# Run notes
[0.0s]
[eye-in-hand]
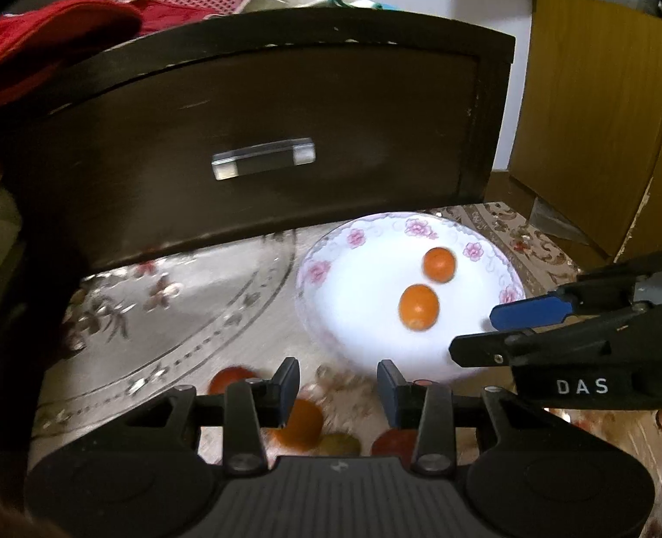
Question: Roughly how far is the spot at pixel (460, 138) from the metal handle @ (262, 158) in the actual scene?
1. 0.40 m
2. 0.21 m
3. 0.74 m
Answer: 2. 0.21 m

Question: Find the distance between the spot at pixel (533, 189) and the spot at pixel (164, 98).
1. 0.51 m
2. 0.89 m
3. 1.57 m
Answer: 2. 0.89 m

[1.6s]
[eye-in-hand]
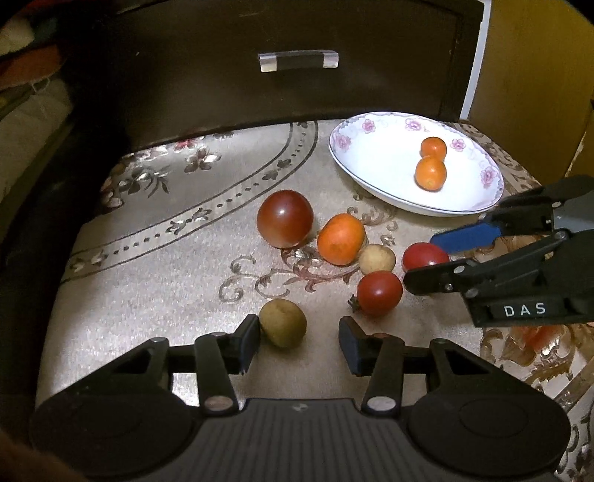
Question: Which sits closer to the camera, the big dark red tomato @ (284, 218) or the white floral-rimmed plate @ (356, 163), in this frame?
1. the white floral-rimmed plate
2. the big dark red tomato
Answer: 2. the big dark red tomato

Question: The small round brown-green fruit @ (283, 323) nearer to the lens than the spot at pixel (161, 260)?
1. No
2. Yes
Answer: 2. Yes

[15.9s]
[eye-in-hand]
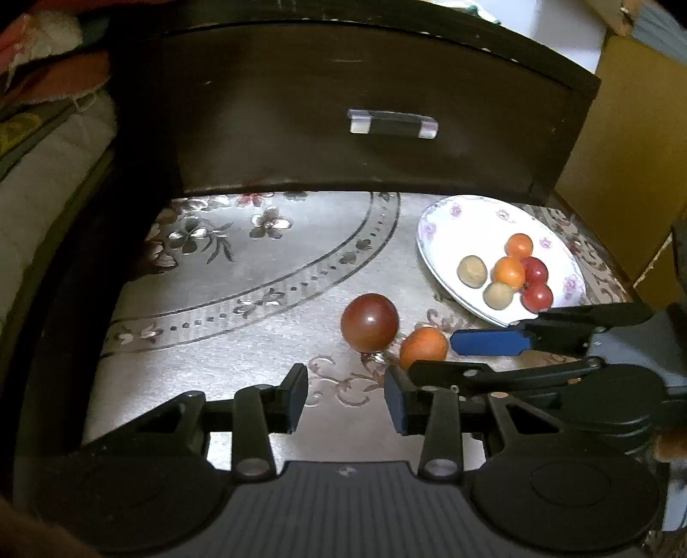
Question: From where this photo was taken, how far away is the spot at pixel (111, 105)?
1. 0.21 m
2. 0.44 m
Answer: 1. 0.21 m

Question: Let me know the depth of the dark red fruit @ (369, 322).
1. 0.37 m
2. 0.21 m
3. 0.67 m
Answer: 2. 0.21 m

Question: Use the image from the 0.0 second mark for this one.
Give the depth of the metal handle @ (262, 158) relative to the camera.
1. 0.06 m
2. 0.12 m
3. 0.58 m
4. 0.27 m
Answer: 4. 0.27 m

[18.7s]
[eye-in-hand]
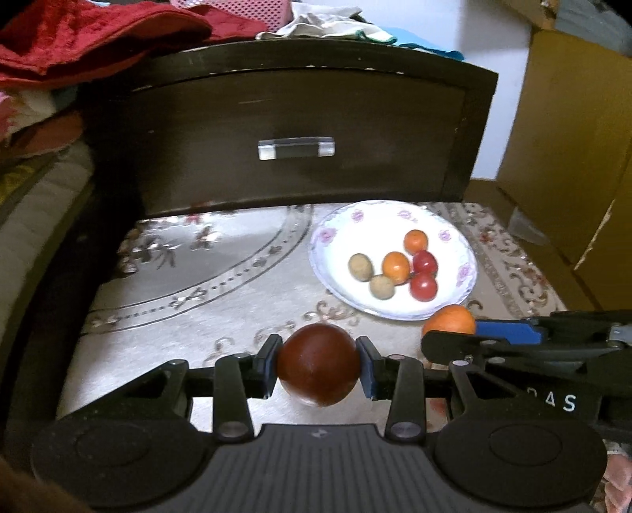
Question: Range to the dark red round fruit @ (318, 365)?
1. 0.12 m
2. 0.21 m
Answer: 1. 0.12 m

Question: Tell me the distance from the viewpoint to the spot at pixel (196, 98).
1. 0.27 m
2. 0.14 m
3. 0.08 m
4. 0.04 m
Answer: 1. 0.27 m

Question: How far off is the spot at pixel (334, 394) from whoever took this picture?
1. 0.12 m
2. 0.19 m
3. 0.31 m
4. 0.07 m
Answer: 1. 0.12 m

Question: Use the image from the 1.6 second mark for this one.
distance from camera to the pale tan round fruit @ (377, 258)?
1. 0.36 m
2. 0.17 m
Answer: 2. 0.17 m

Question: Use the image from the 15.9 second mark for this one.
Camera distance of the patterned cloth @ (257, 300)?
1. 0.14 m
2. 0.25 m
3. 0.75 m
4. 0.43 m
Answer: 2. 0.25 m

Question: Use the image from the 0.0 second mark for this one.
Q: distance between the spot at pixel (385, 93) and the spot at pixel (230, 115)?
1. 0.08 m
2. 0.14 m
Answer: 2. 0.14 m

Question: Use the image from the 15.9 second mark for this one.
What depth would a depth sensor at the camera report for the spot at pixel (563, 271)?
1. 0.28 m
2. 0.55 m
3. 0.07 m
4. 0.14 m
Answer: 1. 0.28 m

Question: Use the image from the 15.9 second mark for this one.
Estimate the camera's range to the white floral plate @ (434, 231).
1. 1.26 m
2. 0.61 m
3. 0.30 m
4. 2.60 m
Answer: 3. 0.30 m

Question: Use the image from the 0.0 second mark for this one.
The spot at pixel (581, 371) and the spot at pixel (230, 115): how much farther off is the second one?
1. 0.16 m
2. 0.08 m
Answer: 1. 0.16 m

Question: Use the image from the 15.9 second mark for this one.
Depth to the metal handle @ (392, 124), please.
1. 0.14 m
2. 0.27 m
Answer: 2. 0.27 m

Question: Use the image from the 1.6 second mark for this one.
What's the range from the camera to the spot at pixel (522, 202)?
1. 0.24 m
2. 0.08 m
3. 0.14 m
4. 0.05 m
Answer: 3. 0.14 m

